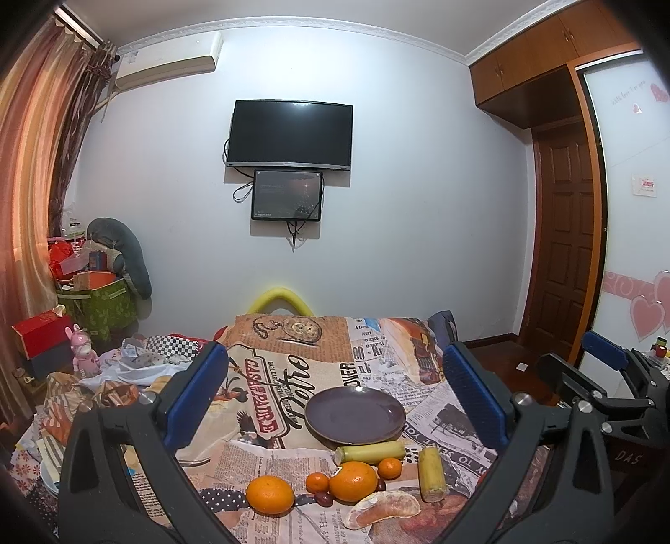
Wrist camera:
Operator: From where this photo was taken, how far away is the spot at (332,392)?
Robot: 513 millimetres.
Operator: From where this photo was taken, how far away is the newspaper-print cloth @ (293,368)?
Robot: 624 millimetres.
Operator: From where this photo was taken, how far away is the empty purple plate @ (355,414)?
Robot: 450 millimetres.
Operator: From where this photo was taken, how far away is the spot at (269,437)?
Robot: 373 millimetres.
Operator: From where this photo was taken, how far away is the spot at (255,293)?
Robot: 1509 millimetres.
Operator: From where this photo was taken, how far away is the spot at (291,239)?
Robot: 1497 millimetres.
